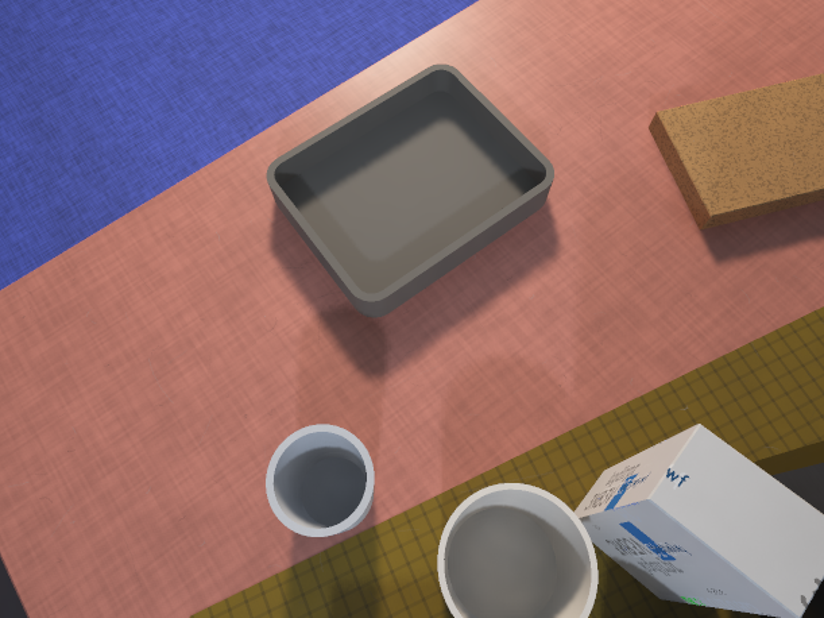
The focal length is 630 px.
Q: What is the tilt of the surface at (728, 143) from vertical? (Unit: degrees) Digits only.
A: 90
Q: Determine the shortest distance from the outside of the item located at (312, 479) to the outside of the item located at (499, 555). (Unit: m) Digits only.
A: 0.042
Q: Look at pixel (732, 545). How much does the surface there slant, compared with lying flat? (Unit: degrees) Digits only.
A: 0
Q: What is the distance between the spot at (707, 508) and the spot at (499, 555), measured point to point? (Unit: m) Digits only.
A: 0.165
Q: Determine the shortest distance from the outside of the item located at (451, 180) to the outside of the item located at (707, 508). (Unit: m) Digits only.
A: 0.173
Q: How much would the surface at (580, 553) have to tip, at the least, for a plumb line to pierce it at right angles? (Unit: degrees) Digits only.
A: 87
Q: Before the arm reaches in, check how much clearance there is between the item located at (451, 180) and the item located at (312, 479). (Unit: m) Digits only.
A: 0.096
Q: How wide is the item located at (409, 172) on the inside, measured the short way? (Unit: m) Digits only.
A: 0.131
